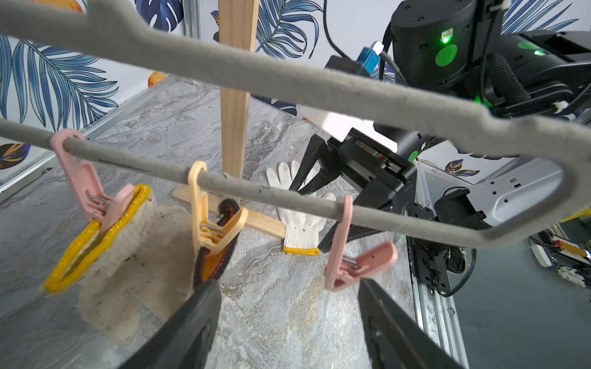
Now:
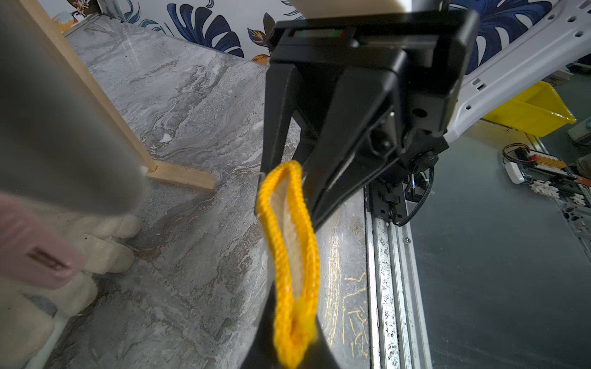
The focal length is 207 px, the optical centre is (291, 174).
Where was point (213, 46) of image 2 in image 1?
[274, 104]
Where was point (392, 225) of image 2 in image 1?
[437, 293]
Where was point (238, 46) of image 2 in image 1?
[294, 106]
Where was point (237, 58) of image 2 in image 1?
[295, 118]
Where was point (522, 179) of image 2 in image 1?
[549, 263]
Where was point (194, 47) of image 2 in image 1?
[261, 105]
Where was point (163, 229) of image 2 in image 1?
[244, 269]
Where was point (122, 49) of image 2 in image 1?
[206, 101]
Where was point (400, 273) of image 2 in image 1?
[448, 344]
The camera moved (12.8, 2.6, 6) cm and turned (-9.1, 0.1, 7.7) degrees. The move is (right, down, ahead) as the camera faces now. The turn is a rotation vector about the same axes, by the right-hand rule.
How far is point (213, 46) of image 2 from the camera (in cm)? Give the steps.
Match in image 1: (274, 104)
Lens distortion: small, but non-square pixels can throw off triangulation
Depth ≈ 62.8 cm
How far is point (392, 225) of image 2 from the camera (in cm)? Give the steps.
Match in image 1: (437, 293)
Lens distortion: small, but non-square pixels can throw off triangulation
Depth ≈ 39.3 cm
